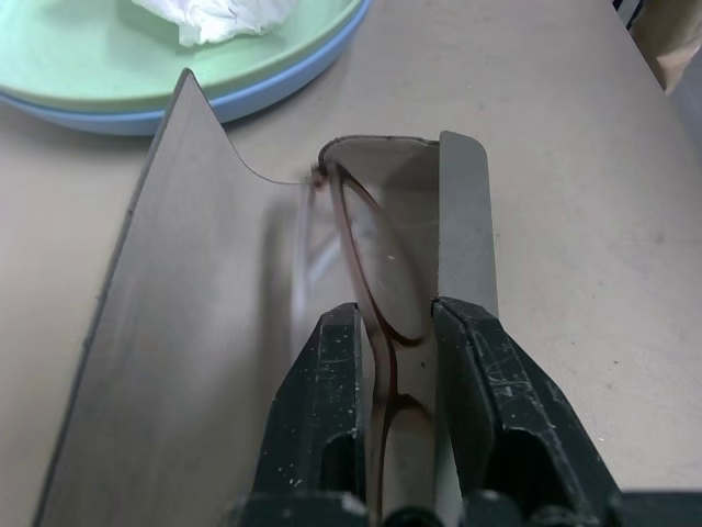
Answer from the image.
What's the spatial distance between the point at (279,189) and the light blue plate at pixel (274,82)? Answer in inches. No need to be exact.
Roughly 2 in.

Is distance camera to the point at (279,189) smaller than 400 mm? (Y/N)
Y

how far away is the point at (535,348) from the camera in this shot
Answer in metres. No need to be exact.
Estimated at 0.13 m.

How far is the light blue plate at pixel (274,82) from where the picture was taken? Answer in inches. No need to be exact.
Roughly 7 in from the viewpoint.

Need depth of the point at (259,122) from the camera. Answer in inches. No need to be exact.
It's about 7 in away.

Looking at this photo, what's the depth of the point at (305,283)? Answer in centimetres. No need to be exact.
About 13 cm from the camera.

